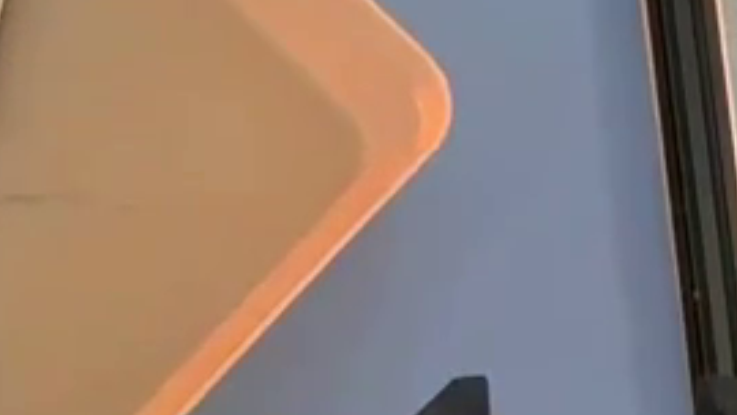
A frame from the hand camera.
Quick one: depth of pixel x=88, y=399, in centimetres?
roughly 28.4 cm
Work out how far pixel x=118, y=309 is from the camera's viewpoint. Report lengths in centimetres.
roughly 29.1 cm
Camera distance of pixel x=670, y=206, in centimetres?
roughly 34.3 cm
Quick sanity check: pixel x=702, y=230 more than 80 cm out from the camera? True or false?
false
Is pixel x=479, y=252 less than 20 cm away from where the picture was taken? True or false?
false
